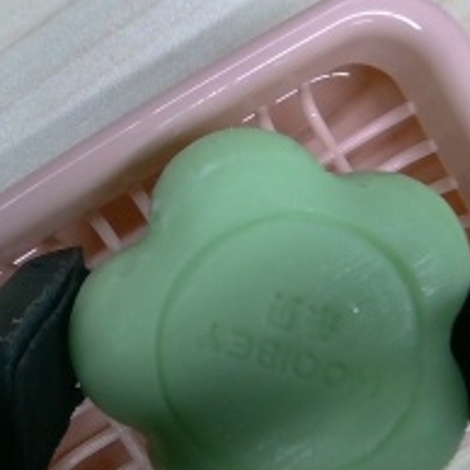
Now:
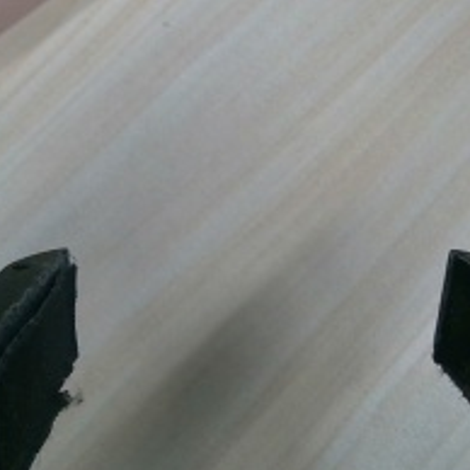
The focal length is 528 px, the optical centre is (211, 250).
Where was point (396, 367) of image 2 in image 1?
out of view
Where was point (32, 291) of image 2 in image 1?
on the gripper
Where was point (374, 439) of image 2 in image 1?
out of view
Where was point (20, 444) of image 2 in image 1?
on the gripper
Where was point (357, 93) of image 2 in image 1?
out of view
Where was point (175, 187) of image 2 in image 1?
out of view
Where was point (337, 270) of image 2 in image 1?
out of view
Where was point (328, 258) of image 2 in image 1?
out of view
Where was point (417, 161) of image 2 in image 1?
out of view
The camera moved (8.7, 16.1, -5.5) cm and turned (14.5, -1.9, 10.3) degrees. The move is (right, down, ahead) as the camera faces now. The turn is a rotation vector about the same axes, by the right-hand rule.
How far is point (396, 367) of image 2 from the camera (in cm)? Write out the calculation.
Match in image 1: out of view, so can't triangulate
Depth by eye ~ 14.7 cm
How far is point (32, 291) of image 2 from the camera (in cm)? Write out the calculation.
Match in image 1: it moves with the camera, so can't triangulate
Depth by eye ~ 7.9 cm
